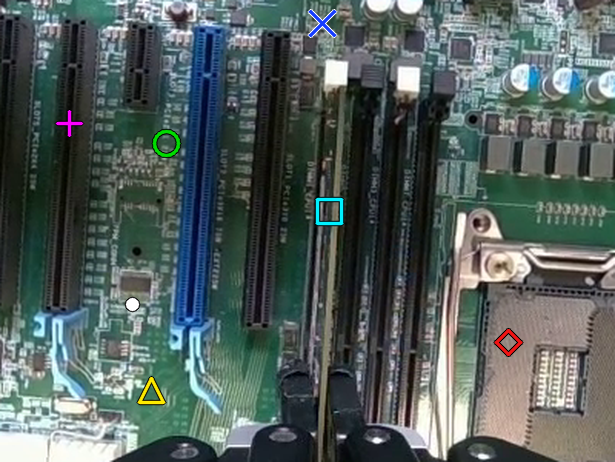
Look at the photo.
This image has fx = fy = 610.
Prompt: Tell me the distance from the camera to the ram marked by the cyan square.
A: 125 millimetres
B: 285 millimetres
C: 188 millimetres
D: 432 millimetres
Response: C

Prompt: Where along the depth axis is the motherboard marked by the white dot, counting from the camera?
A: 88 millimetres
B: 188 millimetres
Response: B

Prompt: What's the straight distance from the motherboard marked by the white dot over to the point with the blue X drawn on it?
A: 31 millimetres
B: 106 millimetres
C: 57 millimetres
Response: B

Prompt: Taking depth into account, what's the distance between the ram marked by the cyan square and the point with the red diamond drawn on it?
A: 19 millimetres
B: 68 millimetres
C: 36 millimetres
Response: B

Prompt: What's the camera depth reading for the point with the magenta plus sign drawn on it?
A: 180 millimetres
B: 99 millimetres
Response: A

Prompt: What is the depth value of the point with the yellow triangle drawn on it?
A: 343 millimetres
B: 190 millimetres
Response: B

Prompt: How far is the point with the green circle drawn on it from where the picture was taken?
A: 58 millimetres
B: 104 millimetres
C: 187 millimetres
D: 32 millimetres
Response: C

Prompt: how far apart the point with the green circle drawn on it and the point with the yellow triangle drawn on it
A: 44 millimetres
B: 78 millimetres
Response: B

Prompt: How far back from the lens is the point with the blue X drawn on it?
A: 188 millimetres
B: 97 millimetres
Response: A

